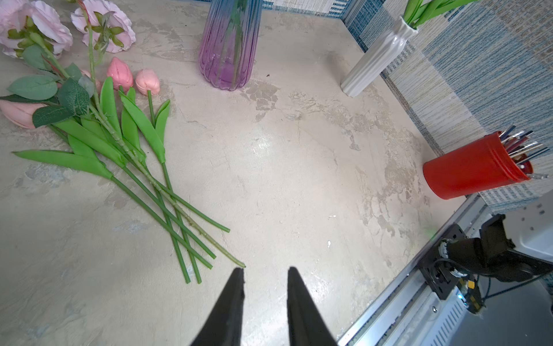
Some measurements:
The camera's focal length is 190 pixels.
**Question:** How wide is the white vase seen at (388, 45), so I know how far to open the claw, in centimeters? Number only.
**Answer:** 5.7

